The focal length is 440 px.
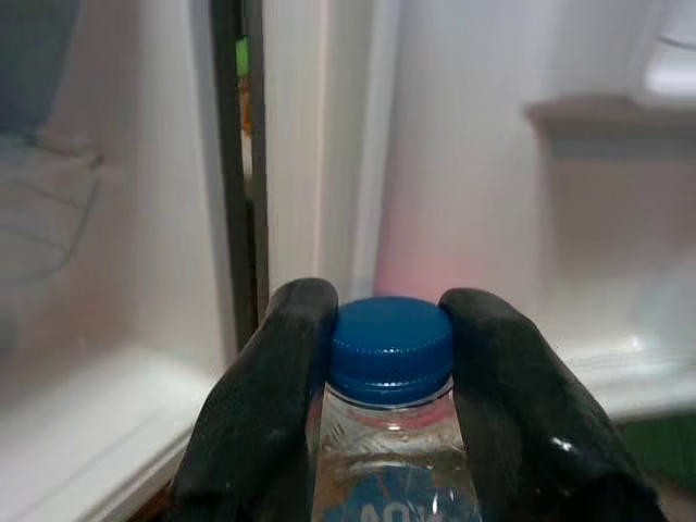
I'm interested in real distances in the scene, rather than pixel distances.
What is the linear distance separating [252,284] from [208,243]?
0.138 feet

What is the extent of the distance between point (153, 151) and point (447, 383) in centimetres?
26.7

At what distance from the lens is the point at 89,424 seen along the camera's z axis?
0.325 metres

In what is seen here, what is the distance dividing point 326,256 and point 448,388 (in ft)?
0.623

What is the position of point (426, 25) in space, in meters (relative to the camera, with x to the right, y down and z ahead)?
(0.042, -0.131, 0.247)

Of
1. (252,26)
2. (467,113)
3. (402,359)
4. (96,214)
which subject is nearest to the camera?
(402,359)

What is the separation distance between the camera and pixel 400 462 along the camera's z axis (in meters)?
0.094

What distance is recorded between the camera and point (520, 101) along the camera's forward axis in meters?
0.264

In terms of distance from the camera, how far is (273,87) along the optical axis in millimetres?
229

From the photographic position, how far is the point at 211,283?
31.0cm

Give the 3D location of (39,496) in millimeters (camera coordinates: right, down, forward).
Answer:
(-195, 148, 276)

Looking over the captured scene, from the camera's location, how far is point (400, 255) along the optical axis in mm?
318

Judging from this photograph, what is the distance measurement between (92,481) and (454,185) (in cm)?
30.5

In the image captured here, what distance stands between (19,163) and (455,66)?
327 millimetres

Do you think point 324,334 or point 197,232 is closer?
point 324,334

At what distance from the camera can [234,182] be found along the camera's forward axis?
27.7 centimetres

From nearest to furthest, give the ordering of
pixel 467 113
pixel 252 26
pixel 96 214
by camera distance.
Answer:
pixel 252 26
pixel 467 113
pixel 96 214

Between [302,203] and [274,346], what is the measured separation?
19.1cm

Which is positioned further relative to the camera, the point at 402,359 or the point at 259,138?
the point at 259,138

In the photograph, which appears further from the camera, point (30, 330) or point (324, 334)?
point (30, 330)

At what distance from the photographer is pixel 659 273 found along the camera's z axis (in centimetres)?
33.4

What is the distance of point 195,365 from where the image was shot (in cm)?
36.1

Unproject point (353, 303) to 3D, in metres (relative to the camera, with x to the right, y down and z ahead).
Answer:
(0.001, 0.010, 0.099)
